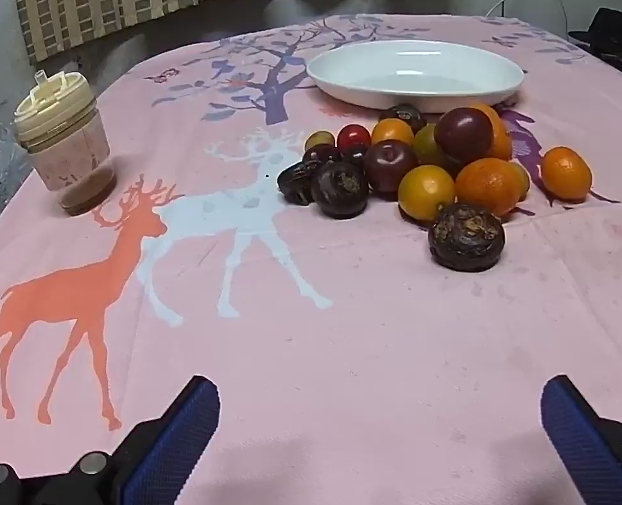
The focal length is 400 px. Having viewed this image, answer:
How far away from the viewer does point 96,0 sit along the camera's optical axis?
92.9 centimetres

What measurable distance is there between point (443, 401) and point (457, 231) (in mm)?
95

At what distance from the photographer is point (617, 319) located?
0.163 m

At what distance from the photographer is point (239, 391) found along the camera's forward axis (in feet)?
0.588

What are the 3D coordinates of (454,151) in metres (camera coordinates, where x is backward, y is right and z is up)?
(-0.247, 0.094, 0.069)

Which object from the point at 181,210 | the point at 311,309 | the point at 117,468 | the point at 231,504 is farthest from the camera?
the point at 181,210

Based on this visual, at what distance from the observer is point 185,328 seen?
21.3 cm

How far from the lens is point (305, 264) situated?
23.6 centimetres

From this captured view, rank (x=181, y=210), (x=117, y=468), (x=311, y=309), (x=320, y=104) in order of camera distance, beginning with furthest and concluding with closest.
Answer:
(x=320, y=104)
(x=181, y=210)
(x=311, y=309)
(x=117, y=468)

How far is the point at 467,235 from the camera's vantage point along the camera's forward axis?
0.670 feet

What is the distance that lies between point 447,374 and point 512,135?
0.877 feet

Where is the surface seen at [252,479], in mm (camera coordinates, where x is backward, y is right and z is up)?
(-145, -28, -94)

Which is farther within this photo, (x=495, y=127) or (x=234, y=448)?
(x=495, y=127)

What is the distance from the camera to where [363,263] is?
0.752ft

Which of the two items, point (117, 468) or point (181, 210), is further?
point (181, 210)

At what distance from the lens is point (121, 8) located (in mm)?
900

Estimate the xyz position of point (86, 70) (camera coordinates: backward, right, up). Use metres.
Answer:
(-1.119, -0.815, 0.632)

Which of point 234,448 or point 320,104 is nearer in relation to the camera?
point 234,448

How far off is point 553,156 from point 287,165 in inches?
8.37

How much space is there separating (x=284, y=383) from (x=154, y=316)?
96 mm

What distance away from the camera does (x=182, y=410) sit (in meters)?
0.092

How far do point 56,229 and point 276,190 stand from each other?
0.729ft

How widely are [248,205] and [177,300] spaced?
0.309 feet
